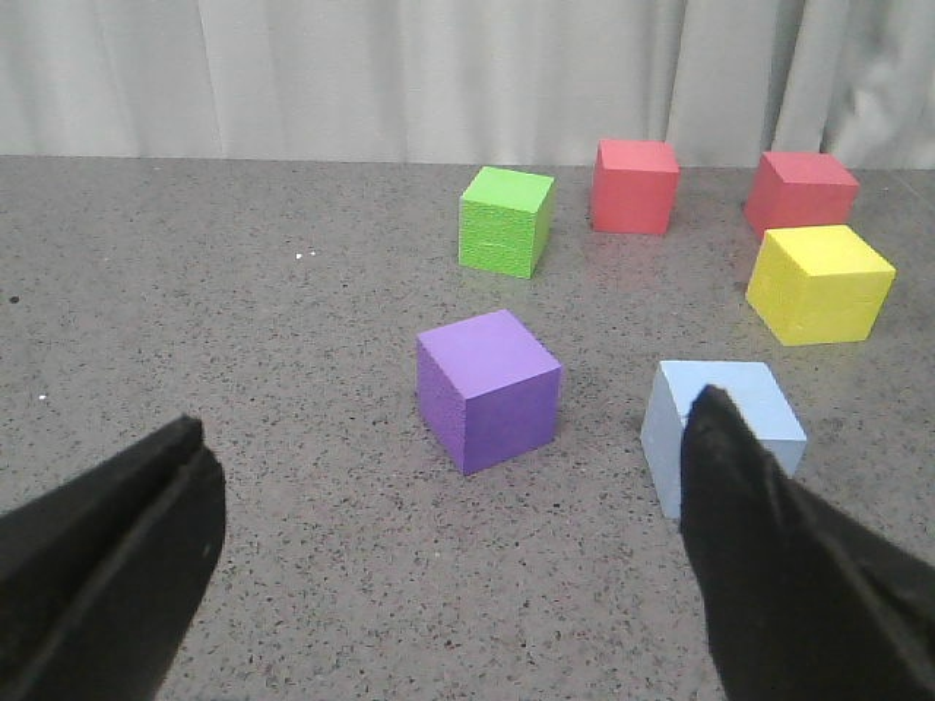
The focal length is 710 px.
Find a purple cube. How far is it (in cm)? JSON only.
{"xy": [488, 378], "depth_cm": 37.8}
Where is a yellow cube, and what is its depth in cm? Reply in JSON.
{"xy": [820, 284], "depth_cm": 47.1}
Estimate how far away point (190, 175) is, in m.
0.696
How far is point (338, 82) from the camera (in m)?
0.688
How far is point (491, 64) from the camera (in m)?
0.680
